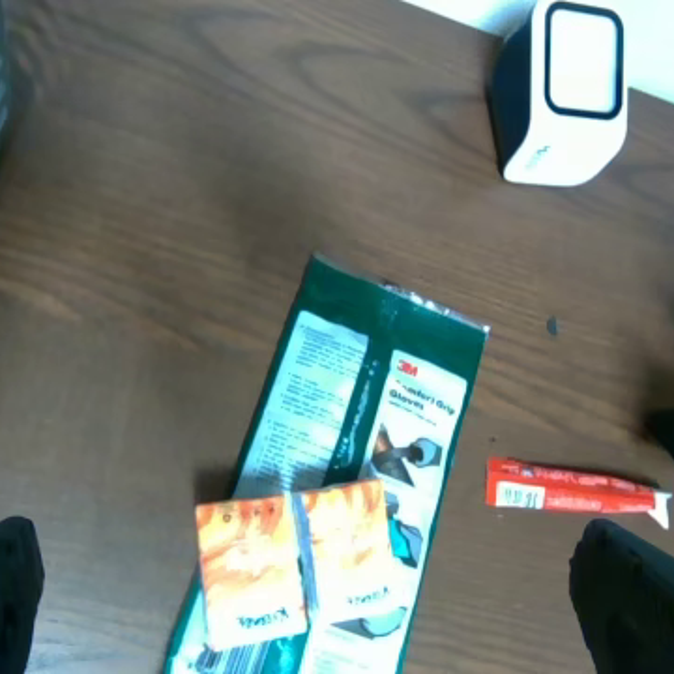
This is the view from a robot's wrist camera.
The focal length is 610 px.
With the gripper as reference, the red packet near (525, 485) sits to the right.
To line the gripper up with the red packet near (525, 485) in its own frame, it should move 157 mm to the right and 210 mm down.
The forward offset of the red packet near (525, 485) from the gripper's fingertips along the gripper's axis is 270 mm.
